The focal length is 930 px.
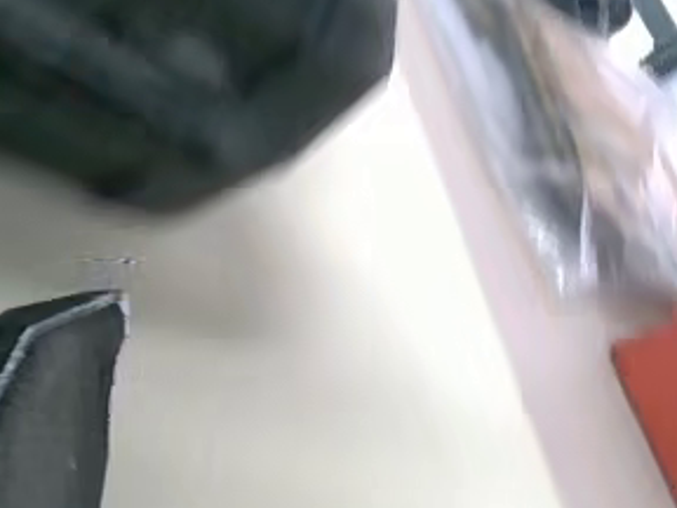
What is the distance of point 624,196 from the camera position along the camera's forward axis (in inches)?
17.84

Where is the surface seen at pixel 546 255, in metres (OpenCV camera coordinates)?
(0.089, 0.000, 0.394)

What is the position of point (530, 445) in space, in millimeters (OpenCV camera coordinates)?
(61, 61, 292)

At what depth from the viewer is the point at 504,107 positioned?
1.326 ft

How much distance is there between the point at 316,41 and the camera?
0.527 ft

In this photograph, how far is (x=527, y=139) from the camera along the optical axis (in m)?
0.399

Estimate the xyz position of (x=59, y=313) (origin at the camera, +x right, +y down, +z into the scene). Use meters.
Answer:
(-0.026, 0.006, 0.088)

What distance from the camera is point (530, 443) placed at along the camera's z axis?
293 mm

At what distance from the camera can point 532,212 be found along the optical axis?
39.3 cm

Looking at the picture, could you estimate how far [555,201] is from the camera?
1.294ft

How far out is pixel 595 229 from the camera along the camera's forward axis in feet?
1.341

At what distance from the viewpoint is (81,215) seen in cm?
17.0
